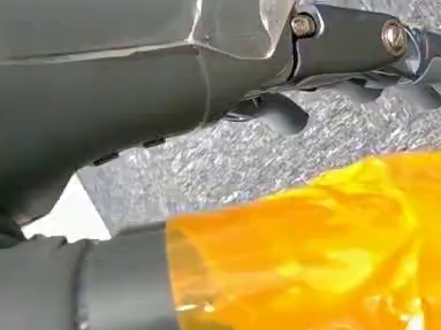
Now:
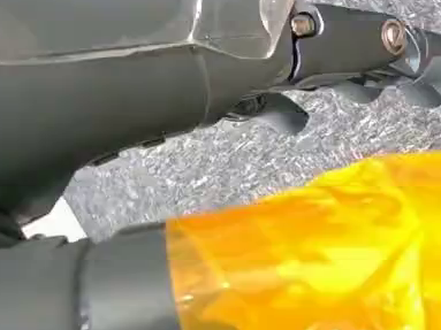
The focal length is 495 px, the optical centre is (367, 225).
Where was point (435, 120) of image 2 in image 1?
out of view
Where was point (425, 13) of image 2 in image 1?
out of view
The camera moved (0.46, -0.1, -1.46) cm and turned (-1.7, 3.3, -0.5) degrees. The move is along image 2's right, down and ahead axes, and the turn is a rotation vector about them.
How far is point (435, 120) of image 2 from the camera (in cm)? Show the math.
In image 1: out of view, so can't triangulate
Estimated depth ≈ 74.7 cm
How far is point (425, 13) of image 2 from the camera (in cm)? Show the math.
In image 1: out of view, so can't triangulate
Estimated depth ≈ 70.6 cm
